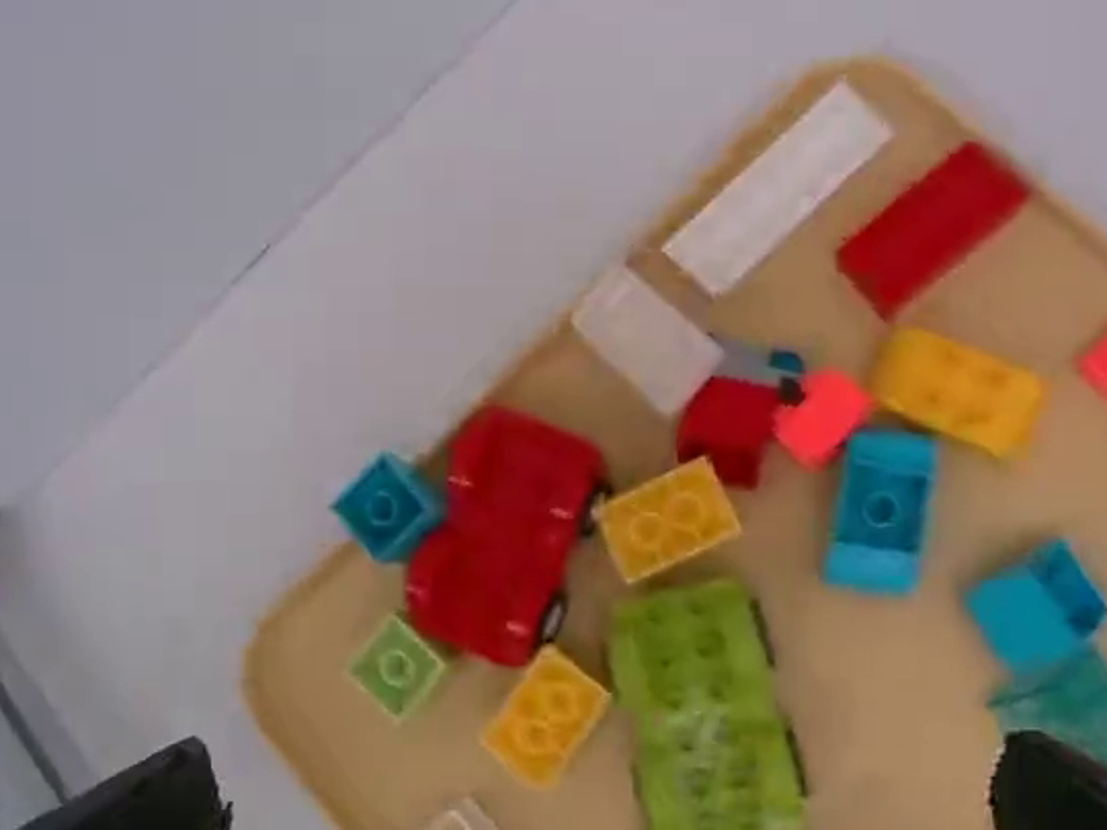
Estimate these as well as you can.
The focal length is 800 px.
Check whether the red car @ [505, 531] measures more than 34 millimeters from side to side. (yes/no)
yes

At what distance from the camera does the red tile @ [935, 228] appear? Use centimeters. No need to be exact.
30 centimeters

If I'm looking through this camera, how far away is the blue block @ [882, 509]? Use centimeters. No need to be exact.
29 centimeters

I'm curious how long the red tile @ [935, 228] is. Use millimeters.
68 millimeters

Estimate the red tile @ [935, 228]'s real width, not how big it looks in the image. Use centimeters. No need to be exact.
3 centimeters

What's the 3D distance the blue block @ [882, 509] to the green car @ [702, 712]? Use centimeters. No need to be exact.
10 centimeters

